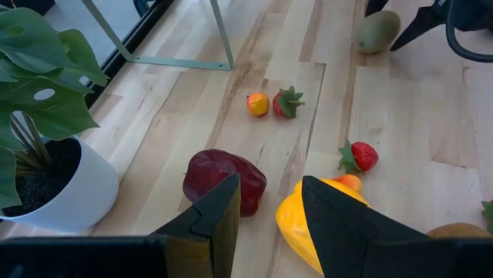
### If a second camera were placed far out along the first camera's view direction, facing back at it, which object would it see as closer, the yellow pepper @ (290, 213) or the orange fruit @ (257, 100)?
the orange fruit

### If pixel size alone were used to judge real size, would that method overestimate or underestimate the yellow pepper @ (290, 213) relative to the orange fruit @ (257, 100)?
overestimate

